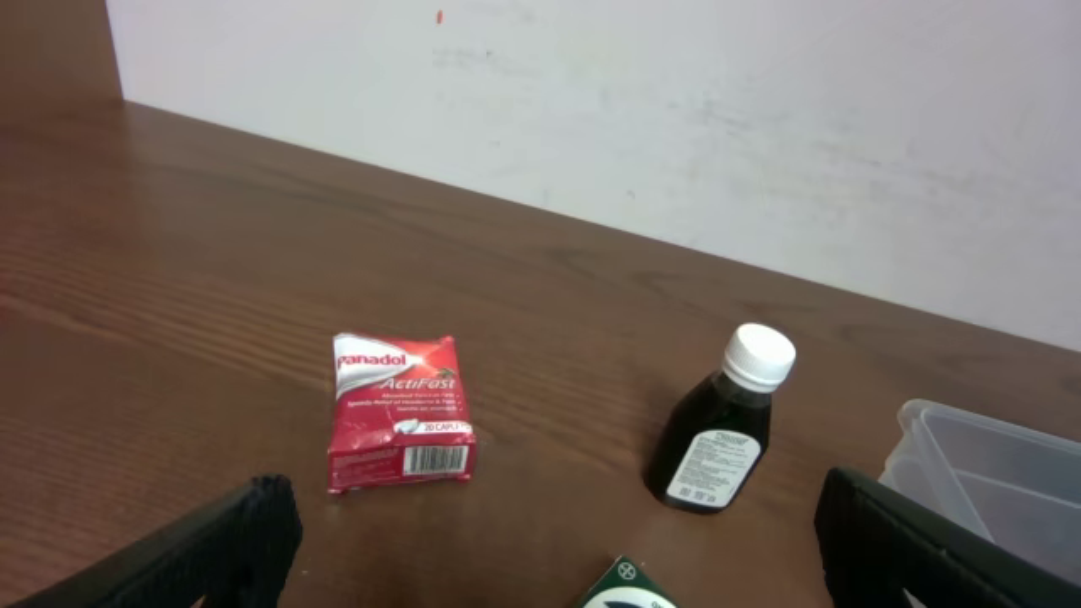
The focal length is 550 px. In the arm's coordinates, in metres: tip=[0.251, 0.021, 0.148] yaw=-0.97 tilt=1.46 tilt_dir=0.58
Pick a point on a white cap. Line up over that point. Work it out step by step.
White cap: pixel (760, 353)
Spot straight below the gripper: below the image
Error right in the image ≈ 0.116 m
Error up in the image ≈ 0.142 m
Image right, in the arm's axes = (cos(yaw), sin(yaw)) = (cos(-0.97), sin(-0.97)) = (0.565, -0.825)
Image up, in the arm's axes = (-sin(yaw), cos(yaw)) = (0.825, 0.565)
Move = error right × image right + error up × image up = 0.116 × (0.565, -0.825) + 0.142 × (0.825, 0.565) = (0.183, -0.015) m
Target = tip + move = (0.251, 0.021) + (0.183, -0.015) = (0.434, 0.006) m
Length of the move = √(0.183² + (-0.015)²) = 0.184 m
Lined up already (within 0.02 m)? 0.184 ≥ 0.02, so no
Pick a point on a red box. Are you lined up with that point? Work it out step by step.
Red box: pixel (402, 441)
Spot straight below the gripper: below the image
Error right in the image ≈ -0.039 m
Error up in the image ≈ 0.126 m
Image right, in the arm's axes = (cos(yaw), sin(yaw)) = (cos(-0.97), sin(-0.97)) = (0.565, -0.825)
Image up, in the arm's axes = (-sin(yaw), cos(yaw)) = (0.825, 0.565)
Move = error right × image right + error up × image up = -0.039 × (0.565, -0.825) + 0.126 × (0.825, 0.565) = (0.082, 0.103) m
Target = tip + move = (0.251, 0.021) + (0.082, 0.103) = (0.333, 0.124) m
Length of the move = √(0.082² + 0.103²) = 0.132 m
Lined up (within 0.02 m)? 0.132 ≥ 0.02, so no
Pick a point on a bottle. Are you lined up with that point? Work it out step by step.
Bottle: pixel (715, 438)
Spot straight below the gripper: below the image
Error right in the image ≈ 0.114 m
Error up in the image ≈ 0.136 m
Image right, in the arm's axes = (cos(yaw), sin(yaw)) = (cos(-0.97), sin(-0.97)) = (0.565, -0.825)
Image up, in the arm's axes = (-sin(yaw), cos(yaw)) = (0.825, 0.565)
Move = error right × image right + error up × image up = 0.114 × (0.565, -0.825) + 0.136 × (0.825, 0.565) = (0.177, -0.017) m
Target = tip + move = (0.251, 0.021) + (0.177, -0.017) = (0.428, 0.004) m
Length of the move = √(0.177² + (-0.017)²) = 0.178 m
Lined up (within 0.02 m)? 0.178 ≥ 0.02, so no
